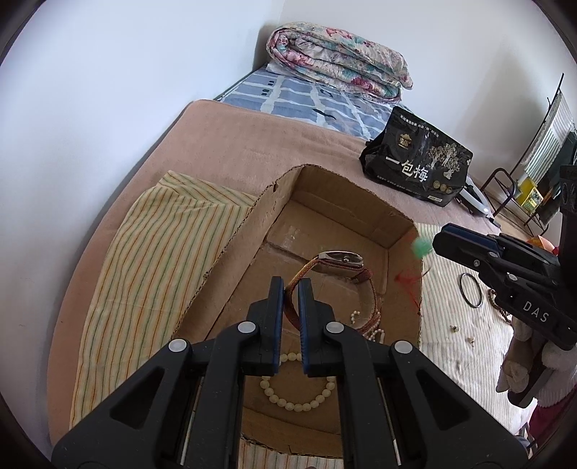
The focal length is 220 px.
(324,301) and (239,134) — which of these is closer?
(324,301)

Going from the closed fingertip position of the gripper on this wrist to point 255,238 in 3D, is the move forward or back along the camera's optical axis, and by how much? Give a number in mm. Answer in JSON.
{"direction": "forward", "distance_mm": 80}

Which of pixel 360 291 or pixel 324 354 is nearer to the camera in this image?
pixel 324 354

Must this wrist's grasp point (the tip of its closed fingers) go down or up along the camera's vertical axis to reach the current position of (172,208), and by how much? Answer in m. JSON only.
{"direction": "up", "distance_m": 0.057}

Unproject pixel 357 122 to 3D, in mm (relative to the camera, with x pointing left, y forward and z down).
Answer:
(-219, 637, -340)

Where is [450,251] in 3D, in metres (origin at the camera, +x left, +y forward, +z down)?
(-0.115, 0.128, 0.017)

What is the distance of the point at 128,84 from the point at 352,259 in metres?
0.34

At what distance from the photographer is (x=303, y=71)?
33.30 inches

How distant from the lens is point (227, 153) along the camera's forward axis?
0.34 meters

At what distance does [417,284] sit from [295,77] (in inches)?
40.52

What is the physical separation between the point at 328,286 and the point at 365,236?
0.323ft

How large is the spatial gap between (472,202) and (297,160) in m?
0.48

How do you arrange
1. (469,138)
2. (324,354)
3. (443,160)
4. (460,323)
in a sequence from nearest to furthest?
(324,354) < (460,323) < (443,160) < (469,138)

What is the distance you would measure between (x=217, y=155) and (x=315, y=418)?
362mm

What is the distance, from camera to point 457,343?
213 millimetres

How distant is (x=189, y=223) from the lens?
231 millimetres

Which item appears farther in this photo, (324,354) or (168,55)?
(168,55)

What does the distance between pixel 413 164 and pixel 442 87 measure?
1511 millimetres

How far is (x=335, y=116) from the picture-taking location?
0.59 meters

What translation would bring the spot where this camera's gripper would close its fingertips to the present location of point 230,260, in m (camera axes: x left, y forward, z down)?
(0.045, 0.039, -0.009)

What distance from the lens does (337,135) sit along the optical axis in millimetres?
478

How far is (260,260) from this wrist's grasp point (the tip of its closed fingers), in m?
0.10

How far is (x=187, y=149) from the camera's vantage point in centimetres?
31.8

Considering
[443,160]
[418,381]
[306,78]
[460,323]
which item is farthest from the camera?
[306,78]

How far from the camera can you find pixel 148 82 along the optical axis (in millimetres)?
232

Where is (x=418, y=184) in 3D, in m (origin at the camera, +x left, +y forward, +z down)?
(-0.258, 0.387, -0.086)

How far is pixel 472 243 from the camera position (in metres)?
0.11
